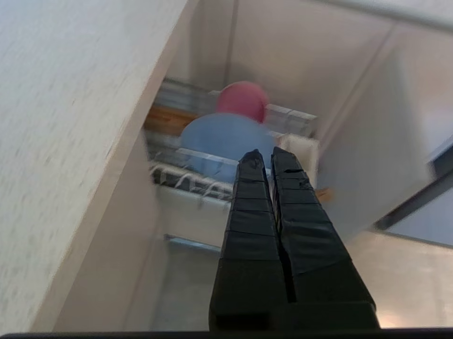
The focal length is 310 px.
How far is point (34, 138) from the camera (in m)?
0.264
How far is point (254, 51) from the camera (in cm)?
72.0
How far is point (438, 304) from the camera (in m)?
1.111
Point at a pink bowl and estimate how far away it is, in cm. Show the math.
Location: (243, 98)
Edges: (220, 94), (266, 105)
Apparent size = sqrt((266 - 220)^2 + (105 - 94)^2) = 47 px
True size ≈ 10.3 cm
Depth = focal length * true size / apparent size = 310 * 10.3 / 47 = 67.9 cm
